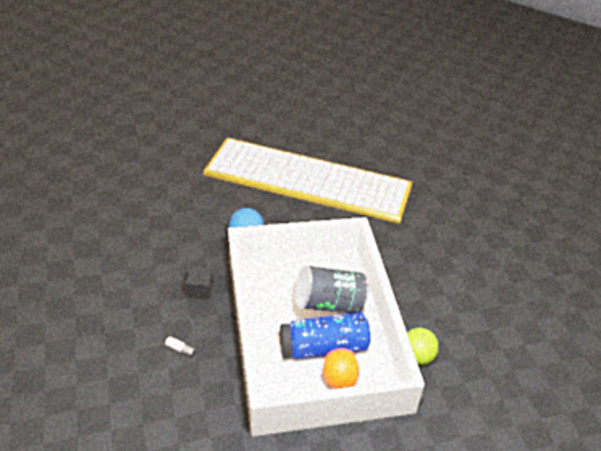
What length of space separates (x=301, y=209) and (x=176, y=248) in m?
0.27

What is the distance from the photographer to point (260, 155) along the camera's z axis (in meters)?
1.54

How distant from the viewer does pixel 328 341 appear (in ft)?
3.69

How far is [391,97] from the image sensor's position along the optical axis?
178.0 cm

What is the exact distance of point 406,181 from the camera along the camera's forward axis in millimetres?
1503

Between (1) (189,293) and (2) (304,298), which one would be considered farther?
(1) (189,293)

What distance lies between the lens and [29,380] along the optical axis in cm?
111.4

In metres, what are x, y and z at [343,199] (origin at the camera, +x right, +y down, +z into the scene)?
(0.090, -0.054, 1.444)

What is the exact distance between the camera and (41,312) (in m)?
1.21

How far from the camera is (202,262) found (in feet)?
4.32

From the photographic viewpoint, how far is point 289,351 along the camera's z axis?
1.12 m

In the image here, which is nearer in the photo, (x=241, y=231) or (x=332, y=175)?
(x=241, y=231)

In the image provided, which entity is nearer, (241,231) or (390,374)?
(390,374)

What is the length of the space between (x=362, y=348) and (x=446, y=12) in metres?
1.41

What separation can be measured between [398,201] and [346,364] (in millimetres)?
476

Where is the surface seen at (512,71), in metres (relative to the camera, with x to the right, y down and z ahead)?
(0.601, -0.435, 1.916)

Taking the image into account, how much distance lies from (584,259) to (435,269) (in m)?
0.32
